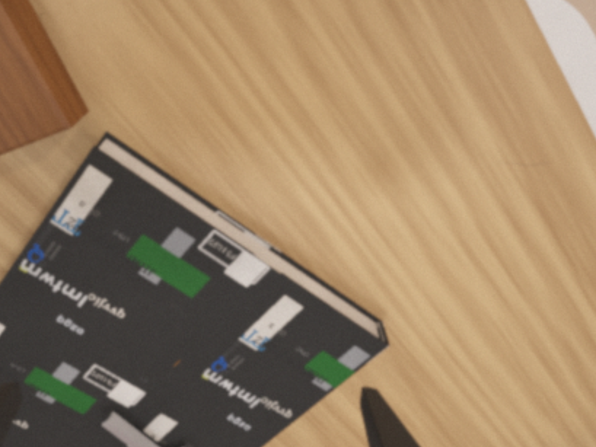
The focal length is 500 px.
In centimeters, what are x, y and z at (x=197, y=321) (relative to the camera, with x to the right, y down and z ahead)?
(-3.8, 3.6, 18.4)

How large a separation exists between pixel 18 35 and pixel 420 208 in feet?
0.455

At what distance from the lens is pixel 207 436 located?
21.6cm

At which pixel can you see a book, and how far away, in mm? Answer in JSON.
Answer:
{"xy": [143, 347], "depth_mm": 189}

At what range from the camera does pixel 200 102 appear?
0.155 meters

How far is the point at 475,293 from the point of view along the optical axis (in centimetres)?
20.0

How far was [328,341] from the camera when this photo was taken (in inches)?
7.51

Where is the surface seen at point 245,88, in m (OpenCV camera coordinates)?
(-0.017, -0.043, 0.154)

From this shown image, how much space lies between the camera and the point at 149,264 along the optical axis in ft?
0.558

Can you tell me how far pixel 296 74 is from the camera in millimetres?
153

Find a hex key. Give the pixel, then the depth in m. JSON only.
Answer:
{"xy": [147, 443], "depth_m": 0.210}

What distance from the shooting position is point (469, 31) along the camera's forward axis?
0.149 m

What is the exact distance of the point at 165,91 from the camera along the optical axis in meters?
0.153
